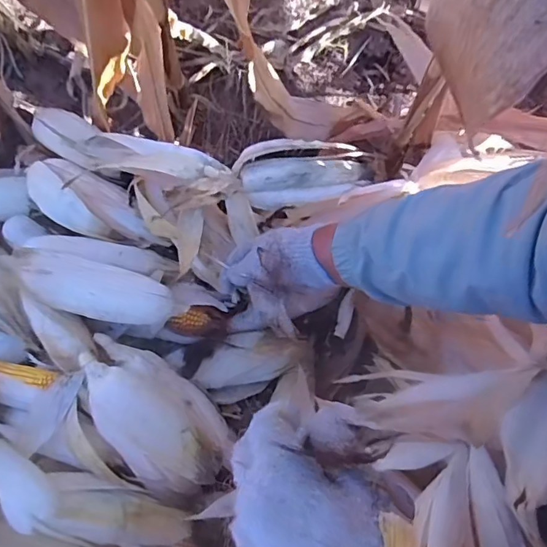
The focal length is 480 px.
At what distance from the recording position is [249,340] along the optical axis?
26.85 inches

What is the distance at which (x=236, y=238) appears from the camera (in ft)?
2.143

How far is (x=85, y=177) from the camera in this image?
0.711m

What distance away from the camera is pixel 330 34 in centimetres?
90.5

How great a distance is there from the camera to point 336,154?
687 mm

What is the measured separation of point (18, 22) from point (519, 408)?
96.6 centimetres

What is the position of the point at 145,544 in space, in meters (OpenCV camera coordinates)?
(-0.157, 0.331, 0.542)

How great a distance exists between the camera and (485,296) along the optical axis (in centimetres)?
35.2

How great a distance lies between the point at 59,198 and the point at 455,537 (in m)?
0.650

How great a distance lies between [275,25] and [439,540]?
2.840ft

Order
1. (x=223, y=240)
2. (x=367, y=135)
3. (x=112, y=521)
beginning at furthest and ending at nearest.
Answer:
(x=367, y=135) → (x=223, y=240) → (x=112, y=521)

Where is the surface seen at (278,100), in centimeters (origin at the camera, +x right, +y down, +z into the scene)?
(0.7, -25.4, 76.9)

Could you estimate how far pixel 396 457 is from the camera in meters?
0.533

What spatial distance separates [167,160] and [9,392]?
14.48 inches

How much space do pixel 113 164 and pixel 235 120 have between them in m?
0.289

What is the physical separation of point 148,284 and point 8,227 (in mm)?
286

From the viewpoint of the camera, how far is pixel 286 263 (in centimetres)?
51.8

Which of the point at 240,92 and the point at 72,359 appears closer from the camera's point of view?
the point at 72,359

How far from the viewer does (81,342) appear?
612 millimetres

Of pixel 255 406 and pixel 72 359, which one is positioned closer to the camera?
pixel 72 359

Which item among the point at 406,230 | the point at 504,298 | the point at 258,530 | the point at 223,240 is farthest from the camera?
the point at 223,240

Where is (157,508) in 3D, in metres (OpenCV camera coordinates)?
(-0.145, 0.294, 0.559)

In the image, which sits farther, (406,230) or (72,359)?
(72,359)
